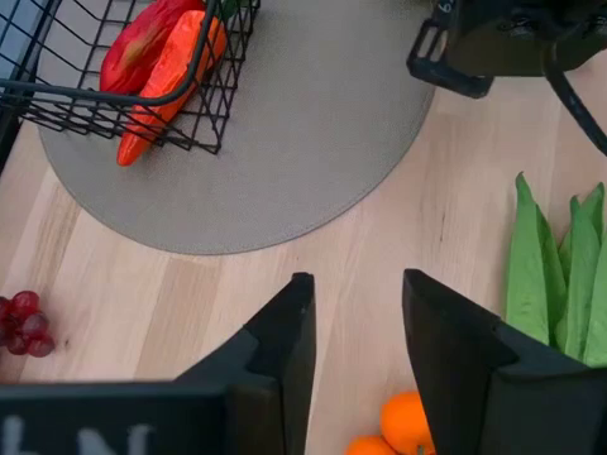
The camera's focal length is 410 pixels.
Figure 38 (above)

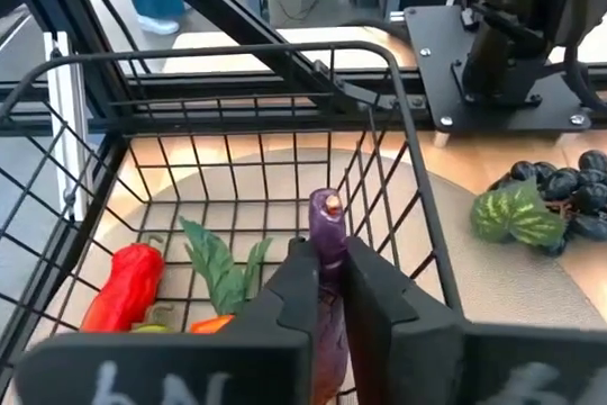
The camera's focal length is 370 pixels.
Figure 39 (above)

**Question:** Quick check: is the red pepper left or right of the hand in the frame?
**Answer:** left

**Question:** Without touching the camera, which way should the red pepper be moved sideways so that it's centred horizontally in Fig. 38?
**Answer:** right

